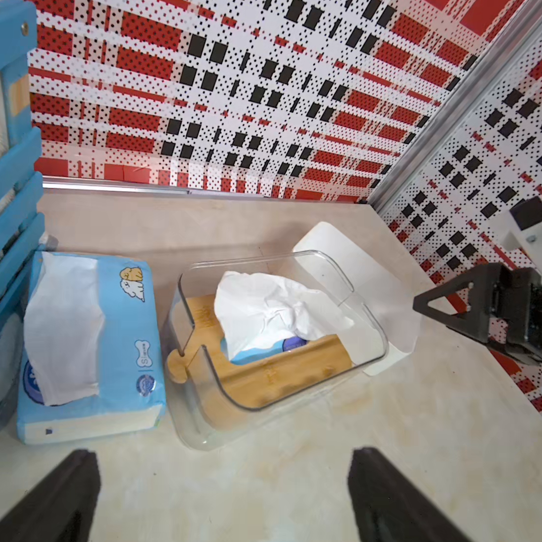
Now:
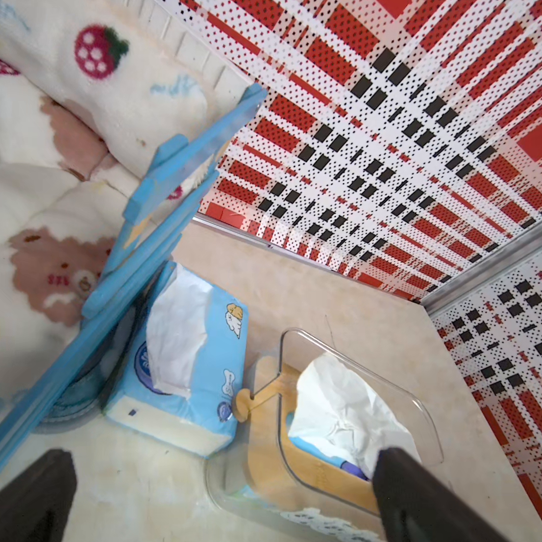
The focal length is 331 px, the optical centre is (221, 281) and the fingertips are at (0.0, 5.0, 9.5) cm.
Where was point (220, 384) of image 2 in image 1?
[134, 359]
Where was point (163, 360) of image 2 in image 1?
[56, 367]
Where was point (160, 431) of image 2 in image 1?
[92, 431]
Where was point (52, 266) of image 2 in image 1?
out of view
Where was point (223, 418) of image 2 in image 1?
[147, 392]
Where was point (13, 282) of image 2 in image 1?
out of view
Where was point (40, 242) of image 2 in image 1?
out of view
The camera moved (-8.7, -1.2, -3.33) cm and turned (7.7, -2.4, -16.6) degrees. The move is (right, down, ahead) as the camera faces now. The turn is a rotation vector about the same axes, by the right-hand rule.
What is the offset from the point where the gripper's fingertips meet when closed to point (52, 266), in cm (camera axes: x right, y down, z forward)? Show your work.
Match in image 1: out of view, so can't triangulate
Estimated depth ~ 20.6 cm
Right of the camera = (x - centre x) * depth / focal length = (52 - 221) * 20.6 / 331 = -10.5 cm
Down from the camera = (y - centre y) * depth / focal length = (266 - 281) * 20.6 / 331 = -0.9 cm
From the fingertips = (right, down, depth) - fingertips = (-10.5, -0.9, 20.6) - (0.0, 5.0, 9.5) = (-10.5, -5.9, 11.1) cm
Would the fingertips close on that exact spot? no
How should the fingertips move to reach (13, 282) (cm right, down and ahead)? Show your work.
Match in image 1: out of view, so can't triangulate
Estimated depth ~ 19.1 cm
Right of the camera = (x - centre x) * depth / focal length = (13 - 221) * 19.1 / 331 = -12.0 cm
Down from the camera = (y - centre y) * depth / focal length = (282 - 281) * 19.1 / 331 = 0.1 cm
From the fingertips = (right, down, depth) - fingertips = (-12.0, 0.1, 19.1) - (0.0, 5.0, 9.5) = (-12.0, -4.9, 9.6) cm
Would the fingertips close on that exact spot? no
